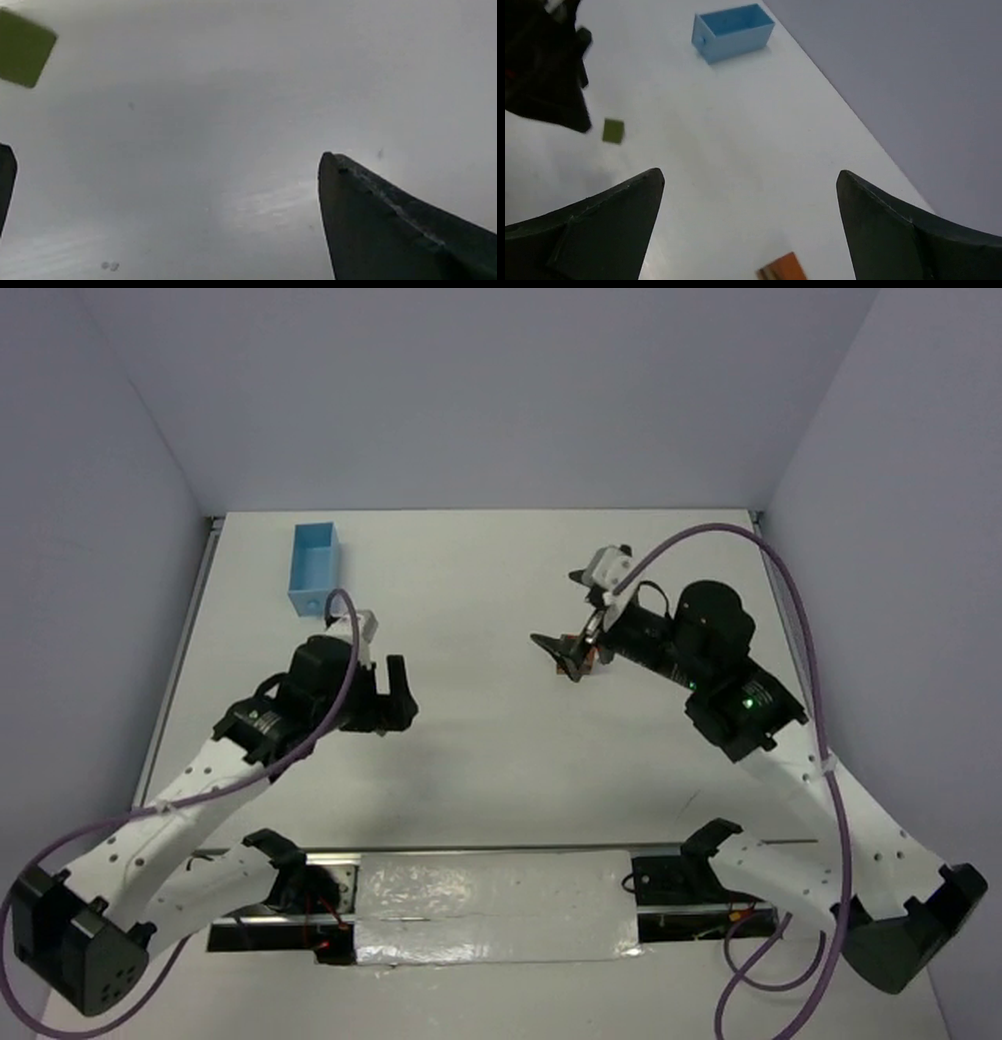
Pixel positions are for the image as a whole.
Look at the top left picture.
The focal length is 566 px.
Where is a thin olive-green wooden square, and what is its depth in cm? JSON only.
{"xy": [15, 48], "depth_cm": 25.1}
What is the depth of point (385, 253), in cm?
9.9
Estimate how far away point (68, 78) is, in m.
0.27
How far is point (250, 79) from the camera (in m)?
0.30
